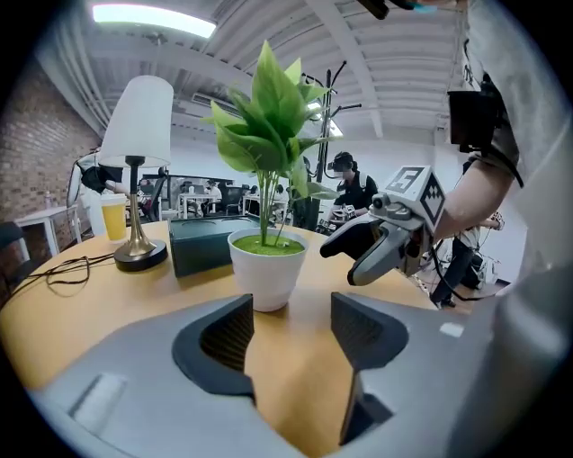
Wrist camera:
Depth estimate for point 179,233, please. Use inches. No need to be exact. 9 in
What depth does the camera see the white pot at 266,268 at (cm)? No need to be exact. 14 cm
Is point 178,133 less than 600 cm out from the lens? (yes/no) yes
